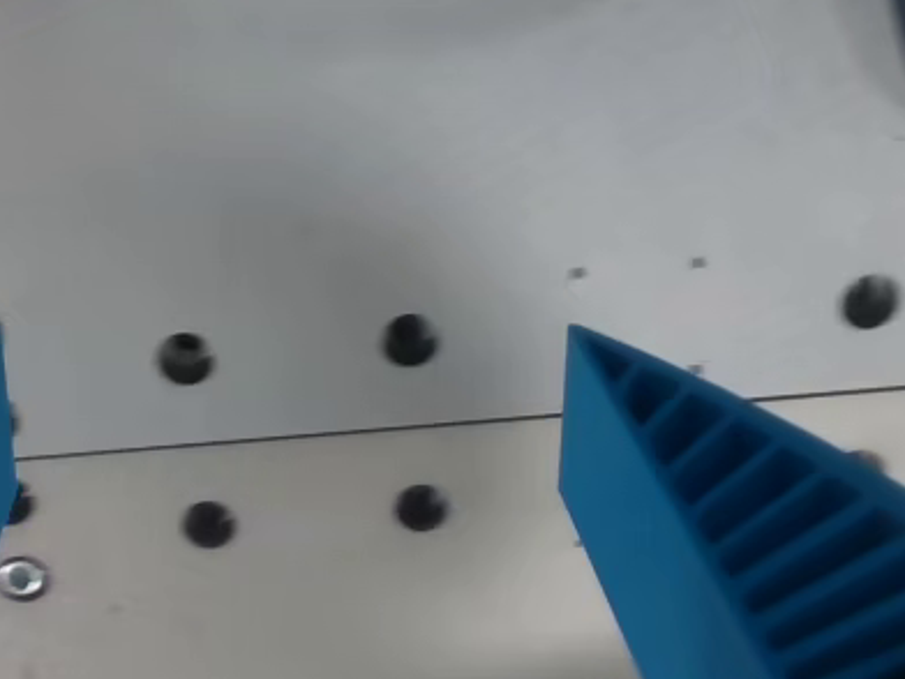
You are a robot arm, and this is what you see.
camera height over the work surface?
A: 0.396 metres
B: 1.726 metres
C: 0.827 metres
A: 0.396 metres

